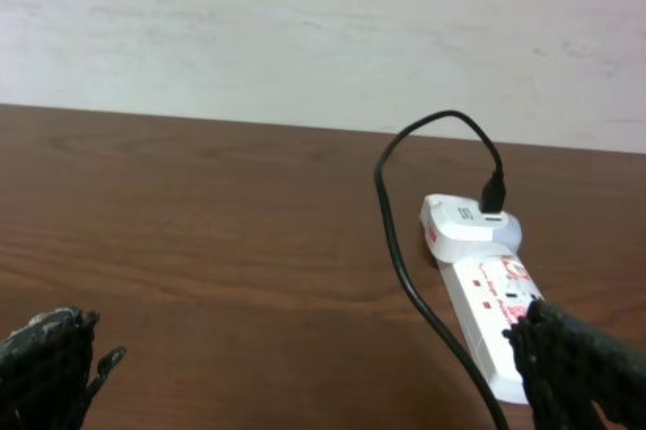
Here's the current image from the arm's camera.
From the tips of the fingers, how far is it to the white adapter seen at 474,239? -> My estimate: 272 millimetres.
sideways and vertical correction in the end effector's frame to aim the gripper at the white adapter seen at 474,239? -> It's 136 millimetres right and 100 millimetres down in the gripper's frame.
